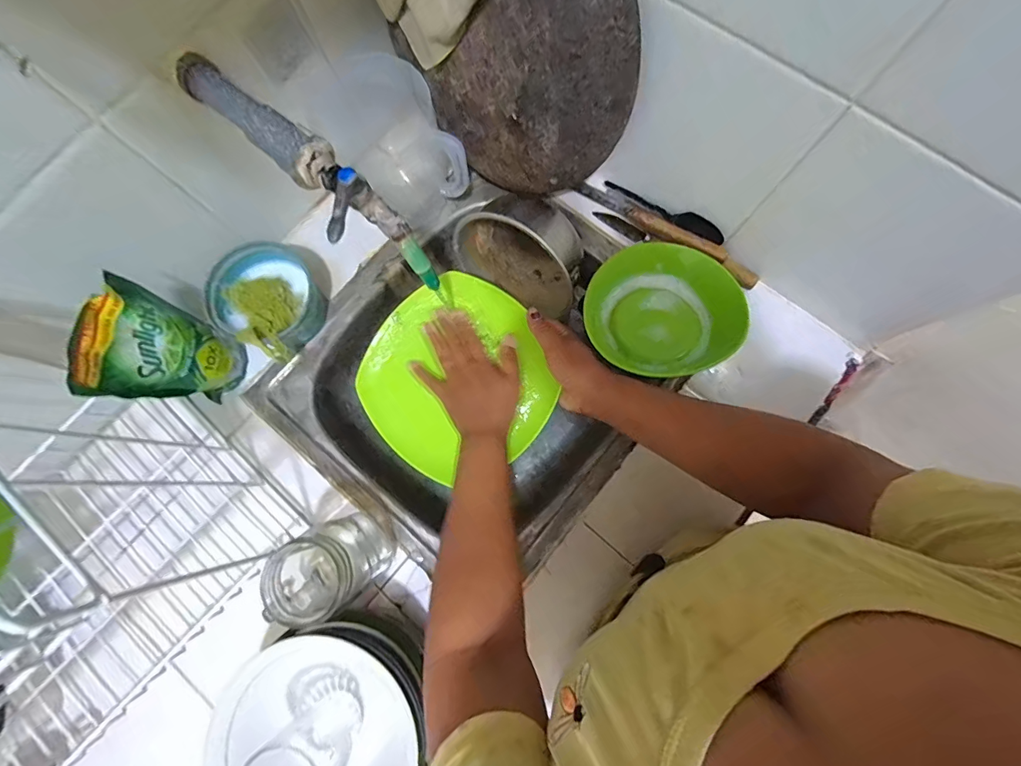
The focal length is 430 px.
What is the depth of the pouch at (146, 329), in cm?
43.0
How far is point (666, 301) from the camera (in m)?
0.453
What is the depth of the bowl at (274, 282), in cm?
49.9
